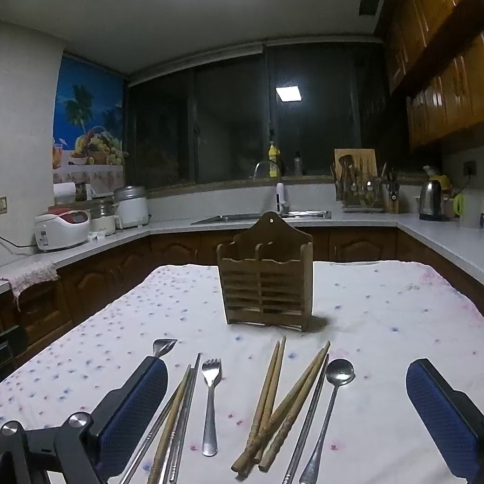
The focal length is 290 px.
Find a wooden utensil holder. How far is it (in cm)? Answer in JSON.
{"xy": [265, 269], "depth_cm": 43.8}
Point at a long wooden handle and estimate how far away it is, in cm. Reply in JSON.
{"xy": [270, 456], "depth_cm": 21.6}
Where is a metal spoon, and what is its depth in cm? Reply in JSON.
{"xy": [339, 372], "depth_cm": 33.0}
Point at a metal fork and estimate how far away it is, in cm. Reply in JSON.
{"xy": [210, 367], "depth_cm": 35.2}
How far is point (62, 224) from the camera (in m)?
1.084
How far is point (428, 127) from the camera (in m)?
1.355
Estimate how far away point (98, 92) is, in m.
1.576
